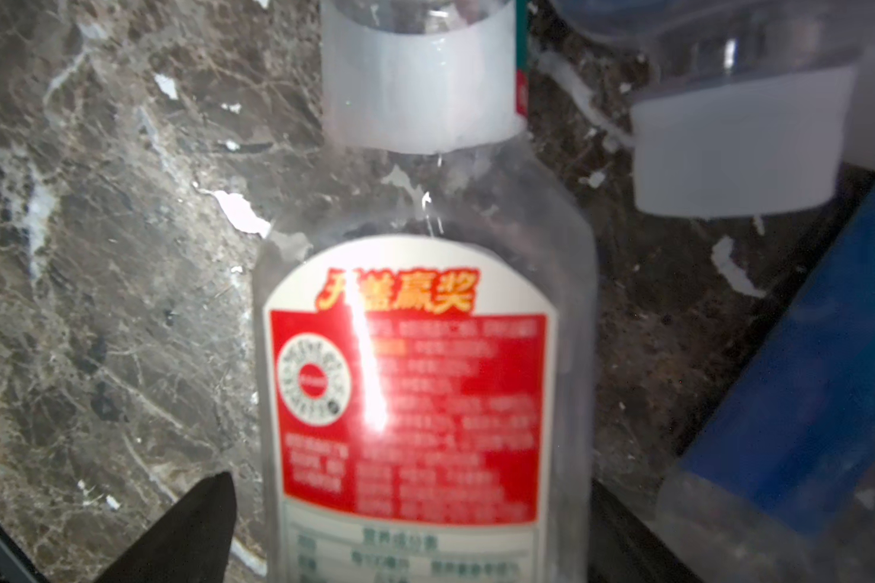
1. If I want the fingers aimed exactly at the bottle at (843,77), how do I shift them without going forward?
Move 6.9 cm right and 8.5 cm up to align with the bottle at (843,77).
